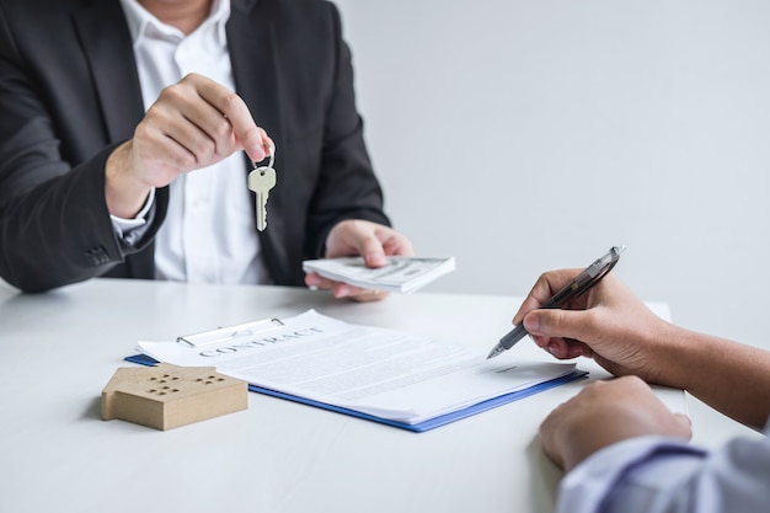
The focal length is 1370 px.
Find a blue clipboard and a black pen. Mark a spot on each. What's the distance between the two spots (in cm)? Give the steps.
Blue clipboard: at (402, 425), depth ≈ 95.6 cm
Black pen: at (565, 295), depth ≈ 111.4 cm
Gap across the image ≈ 15.9 cm
Depth gap = 111.4 − 95.6 = 15.8 cm
Total distance = √(gap across the image² + depth gap²) = √(15.9² + 15.8²) = 22.4 cm
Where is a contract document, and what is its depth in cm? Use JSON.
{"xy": [364, 369], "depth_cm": 107.4}
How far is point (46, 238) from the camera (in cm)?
141.1
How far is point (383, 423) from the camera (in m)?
0.963
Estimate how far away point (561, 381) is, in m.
1.065
